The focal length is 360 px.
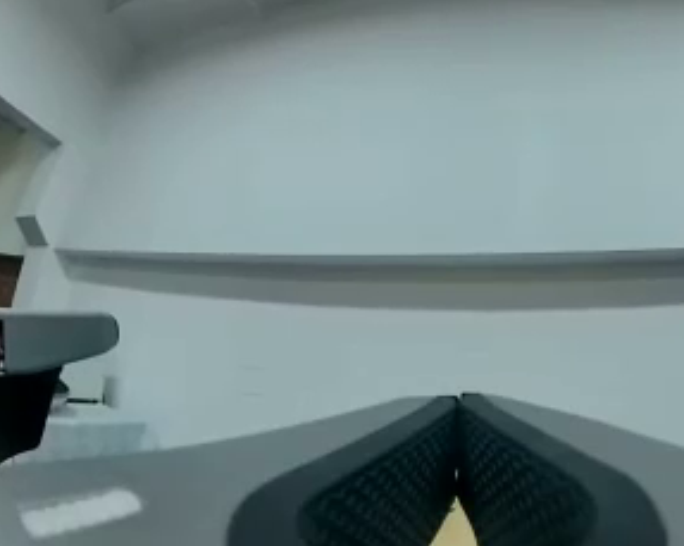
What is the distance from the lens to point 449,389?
1121 millimetres

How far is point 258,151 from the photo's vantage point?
62.05 inches

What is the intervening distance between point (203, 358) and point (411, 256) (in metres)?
1.009

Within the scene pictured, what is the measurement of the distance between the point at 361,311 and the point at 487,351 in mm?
468

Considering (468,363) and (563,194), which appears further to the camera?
(468,363)

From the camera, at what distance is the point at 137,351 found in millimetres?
1783

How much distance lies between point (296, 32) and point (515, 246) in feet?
5.527

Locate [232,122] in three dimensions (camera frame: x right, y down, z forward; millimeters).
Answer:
(-565, -710, 1724)

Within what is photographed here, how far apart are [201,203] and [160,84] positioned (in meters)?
1.232

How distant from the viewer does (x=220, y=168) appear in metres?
1.649

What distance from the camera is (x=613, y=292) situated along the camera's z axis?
94.6 centimetres

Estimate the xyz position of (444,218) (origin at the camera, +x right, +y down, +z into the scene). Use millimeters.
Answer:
(323, -174, 1114)

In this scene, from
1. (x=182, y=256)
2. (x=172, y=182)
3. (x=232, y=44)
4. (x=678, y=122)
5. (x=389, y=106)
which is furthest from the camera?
(x=232, y=44)

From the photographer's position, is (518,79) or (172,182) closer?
(518,79)

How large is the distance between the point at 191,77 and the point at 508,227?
208.1 cm

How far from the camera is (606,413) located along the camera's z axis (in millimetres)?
880

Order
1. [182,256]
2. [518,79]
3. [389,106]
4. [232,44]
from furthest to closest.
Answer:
[232,44] > [182,256] > [389,106] > [518,79]

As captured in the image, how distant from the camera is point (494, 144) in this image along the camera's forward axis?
3.625ft

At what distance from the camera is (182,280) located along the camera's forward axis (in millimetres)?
1760

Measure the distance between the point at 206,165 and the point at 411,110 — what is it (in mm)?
1000

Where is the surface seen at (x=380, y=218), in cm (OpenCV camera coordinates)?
(12.5, -18.5, 121.6)

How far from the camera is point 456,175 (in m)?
1.137
